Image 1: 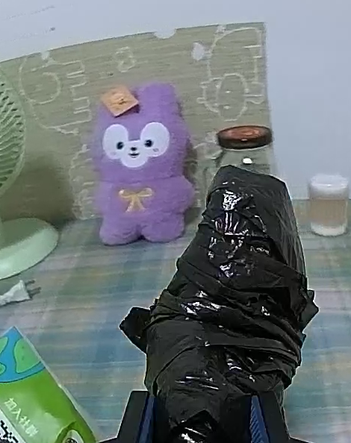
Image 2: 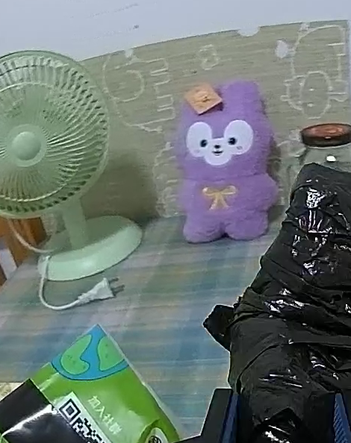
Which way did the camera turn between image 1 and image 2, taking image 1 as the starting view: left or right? Left
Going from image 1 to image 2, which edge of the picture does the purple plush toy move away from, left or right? Left
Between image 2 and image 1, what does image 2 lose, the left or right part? Right
